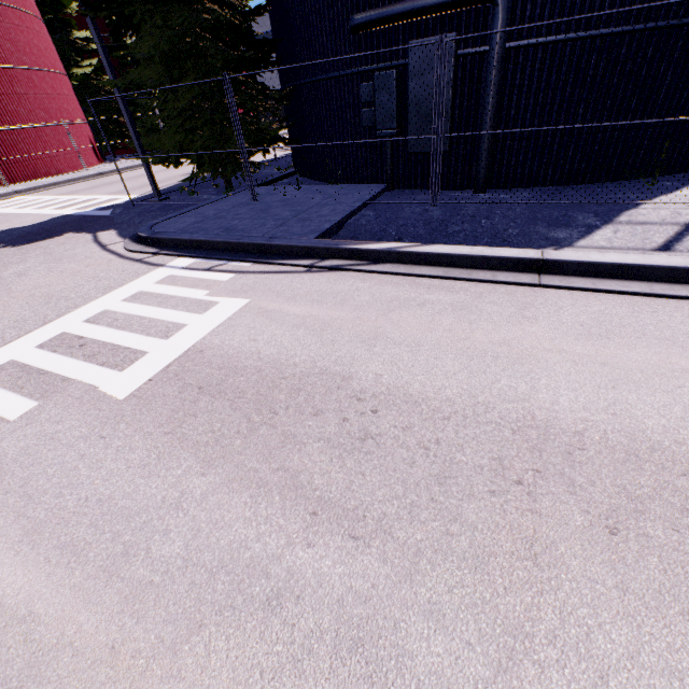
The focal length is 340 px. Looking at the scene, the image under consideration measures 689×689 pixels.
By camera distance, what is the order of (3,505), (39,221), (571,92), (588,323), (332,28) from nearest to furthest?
(3,505) → (588,323) → (571,92) → (332,28) → (39,221)

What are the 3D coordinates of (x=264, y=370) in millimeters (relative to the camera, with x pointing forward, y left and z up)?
(3943, 918, -302)

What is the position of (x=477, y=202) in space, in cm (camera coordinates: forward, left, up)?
(798, -308, 328)

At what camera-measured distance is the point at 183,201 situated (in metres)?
12.0

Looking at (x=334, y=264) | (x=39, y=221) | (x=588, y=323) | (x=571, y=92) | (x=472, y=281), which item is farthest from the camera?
(x=39, y=221)

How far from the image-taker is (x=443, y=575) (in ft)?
6.92

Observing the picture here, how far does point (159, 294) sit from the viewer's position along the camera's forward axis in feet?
19.7

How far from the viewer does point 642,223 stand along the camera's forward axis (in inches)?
255

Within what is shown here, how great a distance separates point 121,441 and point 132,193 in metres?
16.1

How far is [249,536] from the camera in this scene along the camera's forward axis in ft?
7.93

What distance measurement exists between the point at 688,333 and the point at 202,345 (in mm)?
5667

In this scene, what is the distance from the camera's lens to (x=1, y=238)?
1065 centimetres

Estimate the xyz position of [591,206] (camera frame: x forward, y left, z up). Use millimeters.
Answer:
(7281, -5222, 2924)

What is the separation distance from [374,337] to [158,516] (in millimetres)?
2803

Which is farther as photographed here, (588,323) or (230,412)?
(588,323)

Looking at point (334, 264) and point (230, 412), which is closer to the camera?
point (230, 412)

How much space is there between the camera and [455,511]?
2.42 m

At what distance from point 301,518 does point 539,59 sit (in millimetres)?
10155

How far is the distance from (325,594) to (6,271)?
10.1m

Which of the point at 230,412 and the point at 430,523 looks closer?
the point at 430,523

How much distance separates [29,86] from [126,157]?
2079cm

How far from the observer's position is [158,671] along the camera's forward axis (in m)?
1.87

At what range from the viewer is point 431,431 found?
3.01 m
